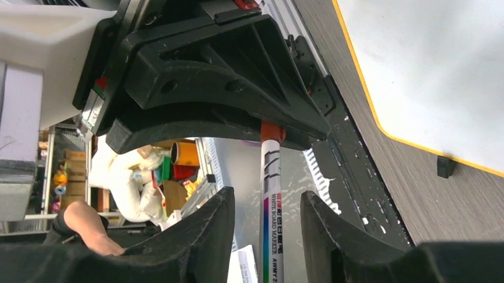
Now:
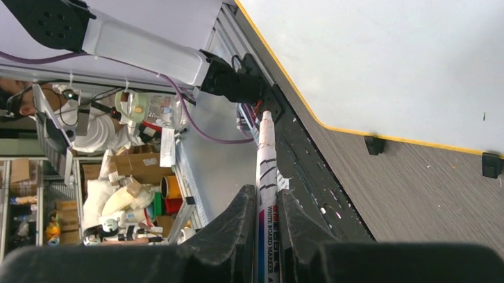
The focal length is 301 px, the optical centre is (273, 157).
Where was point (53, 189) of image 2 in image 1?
[63, 137]
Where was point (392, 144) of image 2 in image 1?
[465, 169]
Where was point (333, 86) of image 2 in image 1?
[418, 97]
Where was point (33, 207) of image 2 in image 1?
[43, 153]
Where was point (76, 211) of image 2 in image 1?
[84, 163]
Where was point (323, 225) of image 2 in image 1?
[363, 236]
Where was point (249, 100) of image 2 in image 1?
[298, 88]
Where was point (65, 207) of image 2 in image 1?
[74, 157]
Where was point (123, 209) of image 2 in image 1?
[131, 168]
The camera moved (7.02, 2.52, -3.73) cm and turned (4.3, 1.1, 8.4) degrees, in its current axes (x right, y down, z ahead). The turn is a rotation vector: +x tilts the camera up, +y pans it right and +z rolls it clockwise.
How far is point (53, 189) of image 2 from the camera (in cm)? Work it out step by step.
Match in image 1: (63, 137)
Lens distortion: small
Corrected for the turn = (63, 137) rotated by (-4.3, -1.1, -8.4) degrees = (55, 191)
Disparity in x = 55 - 53 = 2 px, too small to triangulate
Estimated depth ≈ 369.6 cm
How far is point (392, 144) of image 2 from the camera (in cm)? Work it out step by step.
Match in image 1: (465, 169)
Lens distortion: small
Corrected for the turn = (465, 169) rotated by (-4.3, -1.1, -8.4) degrees = (459, 164)
Disparity in x = 459 - 392 = 67 px
Pixels from centre = 459 - 273 = 186 px
Depth = (focal length × move right - pixels from centre × move ahead) / disparity = (301 × 7.02 - 186 × (-3.73)) / 67 = (2113.02 - (-693.78)) / 67 = 2806.8 / 67 = 41.9 cm
